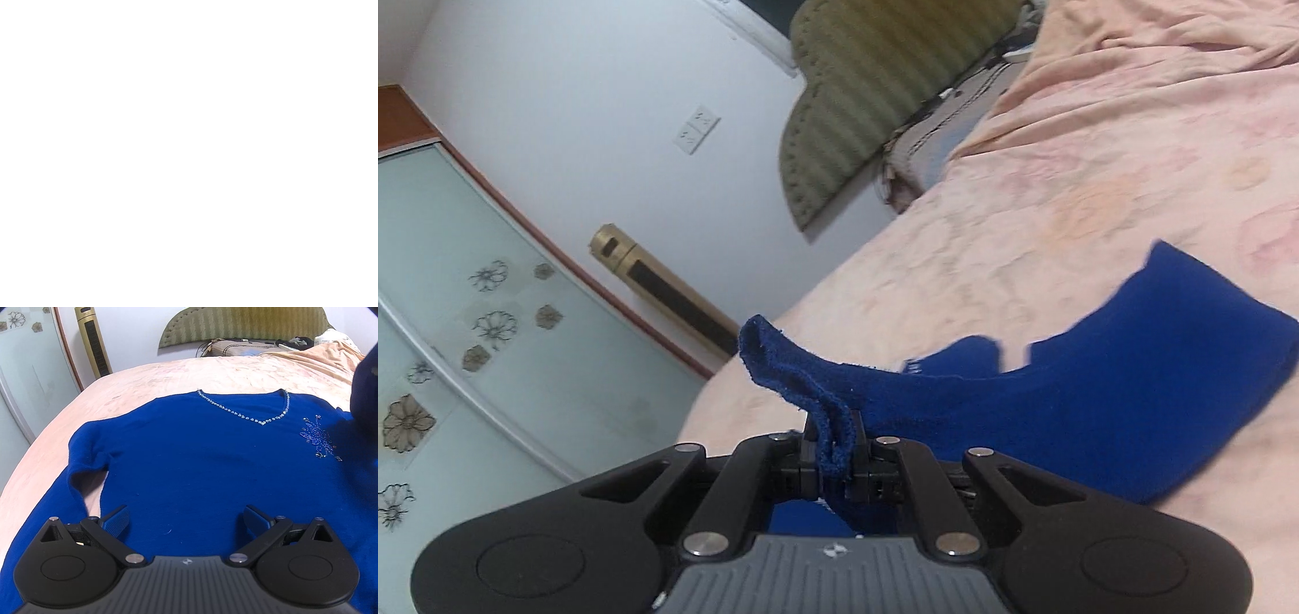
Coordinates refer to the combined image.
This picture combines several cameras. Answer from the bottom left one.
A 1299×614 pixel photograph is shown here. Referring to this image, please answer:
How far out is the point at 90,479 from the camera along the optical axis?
8.80 inches

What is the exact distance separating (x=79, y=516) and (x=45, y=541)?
0.13 metres

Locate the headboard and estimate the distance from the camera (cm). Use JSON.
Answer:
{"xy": [236, 325], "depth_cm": 106.1}

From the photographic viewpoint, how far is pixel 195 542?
0.14 meters

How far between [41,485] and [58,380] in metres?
1.14

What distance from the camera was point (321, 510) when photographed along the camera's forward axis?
0.14 meters

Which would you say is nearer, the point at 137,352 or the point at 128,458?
the point at 128,458

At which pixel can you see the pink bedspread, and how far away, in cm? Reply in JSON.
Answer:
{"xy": [165, 377], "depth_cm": 46.8}

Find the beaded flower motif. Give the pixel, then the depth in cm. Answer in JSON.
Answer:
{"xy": [317, 441], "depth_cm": 21.1}

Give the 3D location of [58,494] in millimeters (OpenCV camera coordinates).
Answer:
(-187, 43, 205)

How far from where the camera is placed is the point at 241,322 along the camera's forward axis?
3.408 ft

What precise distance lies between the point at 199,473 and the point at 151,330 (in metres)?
1.37

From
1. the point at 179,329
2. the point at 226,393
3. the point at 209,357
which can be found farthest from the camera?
the point at 179,329

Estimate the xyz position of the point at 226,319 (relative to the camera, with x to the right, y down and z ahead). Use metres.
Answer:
(0.314, -1.145, 1.014)

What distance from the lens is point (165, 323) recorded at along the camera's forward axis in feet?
3.37

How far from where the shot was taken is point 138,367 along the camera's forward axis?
0.64m

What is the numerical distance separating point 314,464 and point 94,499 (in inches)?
11.15

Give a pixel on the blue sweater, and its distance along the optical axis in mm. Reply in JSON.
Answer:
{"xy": [201, 467], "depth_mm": 205}

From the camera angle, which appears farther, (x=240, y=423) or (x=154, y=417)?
(x=154, y=417)

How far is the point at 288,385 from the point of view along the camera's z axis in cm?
35.8

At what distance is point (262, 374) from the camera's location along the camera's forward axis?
0.42 metres
